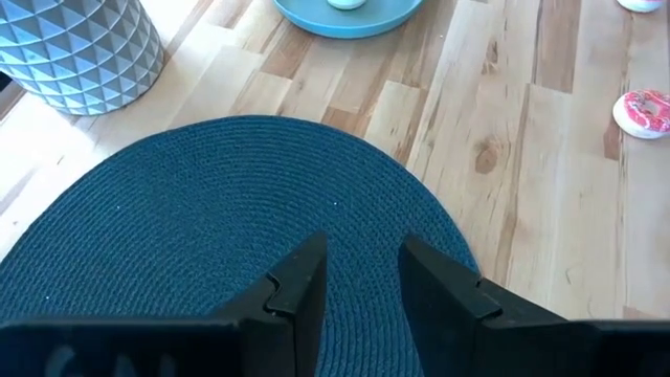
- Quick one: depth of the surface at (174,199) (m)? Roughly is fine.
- 0.29 m
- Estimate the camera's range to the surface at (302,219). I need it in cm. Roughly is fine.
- 28 cm
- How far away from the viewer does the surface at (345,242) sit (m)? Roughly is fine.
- 0.27 m
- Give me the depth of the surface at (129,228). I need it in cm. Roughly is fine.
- 28 cm
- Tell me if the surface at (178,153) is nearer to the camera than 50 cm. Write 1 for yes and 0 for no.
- 1
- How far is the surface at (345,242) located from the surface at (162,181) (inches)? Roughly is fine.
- 7 in
